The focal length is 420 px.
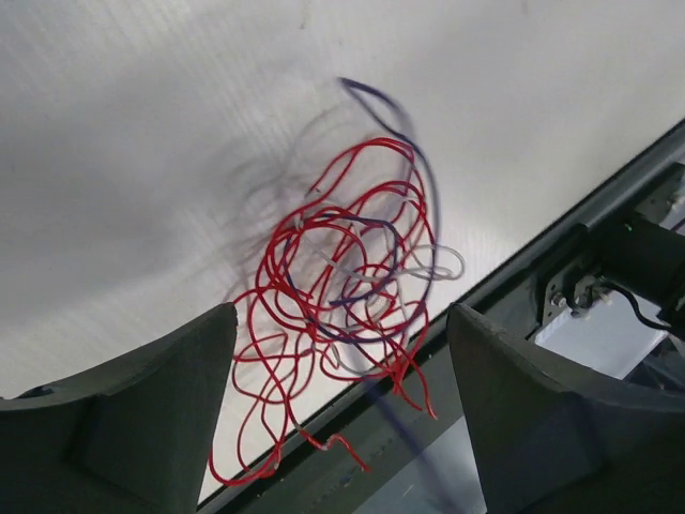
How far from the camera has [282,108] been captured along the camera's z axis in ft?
0.503

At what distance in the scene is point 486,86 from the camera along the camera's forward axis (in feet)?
0.678

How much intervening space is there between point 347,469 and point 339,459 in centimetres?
2.0

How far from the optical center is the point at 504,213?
10.86 inches

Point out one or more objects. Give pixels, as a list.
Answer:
- dark wire (412, 139)

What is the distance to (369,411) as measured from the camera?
30.6cm

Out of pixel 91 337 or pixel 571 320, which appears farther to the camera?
pixel 571 320

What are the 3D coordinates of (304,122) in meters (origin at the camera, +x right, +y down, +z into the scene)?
(-0.016, -0.054, 0.162)

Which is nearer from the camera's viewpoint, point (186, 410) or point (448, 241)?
point (186, 410)

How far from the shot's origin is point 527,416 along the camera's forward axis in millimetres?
85

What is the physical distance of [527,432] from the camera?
8.4cm

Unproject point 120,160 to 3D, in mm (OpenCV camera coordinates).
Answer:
(-71, -33, 132)

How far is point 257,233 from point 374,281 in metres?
0.076

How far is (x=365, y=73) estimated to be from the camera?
0.543 ft

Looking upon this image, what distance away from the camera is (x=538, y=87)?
23.0cm

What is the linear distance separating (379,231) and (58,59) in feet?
0.481

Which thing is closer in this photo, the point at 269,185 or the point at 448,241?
the point at 269,185

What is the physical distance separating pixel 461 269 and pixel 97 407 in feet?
0.802
